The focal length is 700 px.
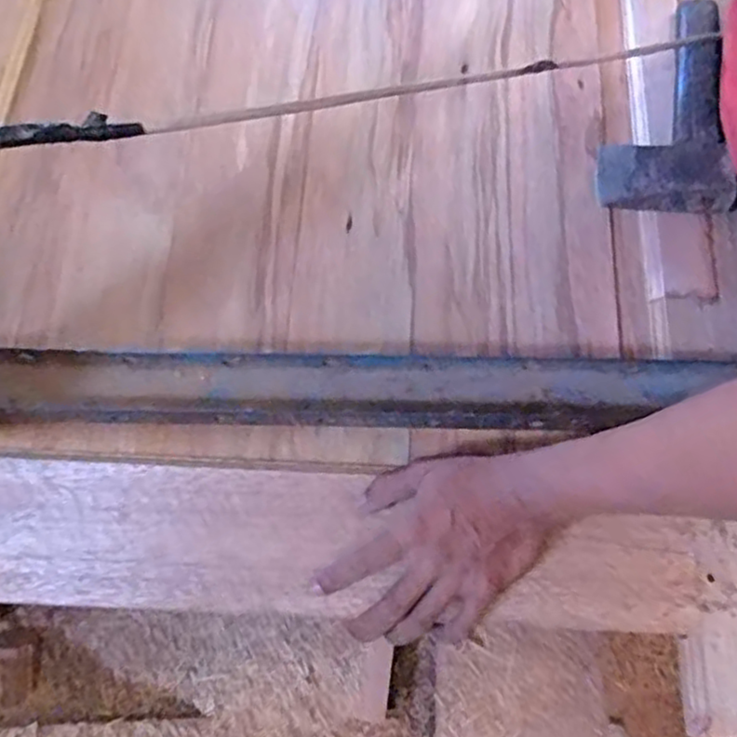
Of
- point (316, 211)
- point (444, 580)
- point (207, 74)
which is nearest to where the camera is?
point (444, 580)

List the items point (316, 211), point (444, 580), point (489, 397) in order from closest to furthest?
point (444, 580) < point (489, 397) < point (316, 211)

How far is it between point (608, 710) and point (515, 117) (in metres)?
0.541

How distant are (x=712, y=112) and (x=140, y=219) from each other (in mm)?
534

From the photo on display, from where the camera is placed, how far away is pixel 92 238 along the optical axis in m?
0.634

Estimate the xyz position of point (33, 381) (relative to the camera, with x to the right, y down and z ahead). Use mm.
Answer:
(-263, 9, 573)

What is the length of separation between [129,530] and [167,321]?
0.177 metres

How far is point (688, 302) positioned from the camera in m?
0.569

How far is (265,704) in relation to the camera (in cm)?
63.0

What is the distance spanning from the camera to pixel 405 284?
2.004ft

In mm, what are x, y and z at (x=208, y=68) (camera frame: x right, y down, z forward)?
(-159, -305, 710)

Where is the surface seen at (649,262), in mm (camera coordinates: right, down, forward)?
(250, -94, 598)

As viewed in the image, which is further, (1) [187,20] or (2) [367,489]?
(1) [187,20]

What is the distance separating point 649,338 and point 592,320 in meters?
0.051

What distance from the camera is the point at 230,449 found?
1.862ft

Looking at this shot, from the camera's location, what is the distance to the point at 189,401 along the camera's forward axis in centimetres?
56.5

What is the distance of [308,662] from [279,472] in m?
0.205

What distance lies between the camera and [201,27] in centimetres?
72.6

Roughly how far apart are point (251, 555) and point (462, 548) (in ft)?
0.508

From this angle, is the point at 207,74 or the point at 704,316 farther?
the point at 207,74

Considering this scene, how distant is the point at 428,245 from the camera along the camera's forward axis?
62.5cm

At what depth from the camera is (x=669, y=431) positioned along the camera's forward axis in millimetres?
395

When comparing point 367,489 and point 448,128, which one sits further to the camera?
point 448,128
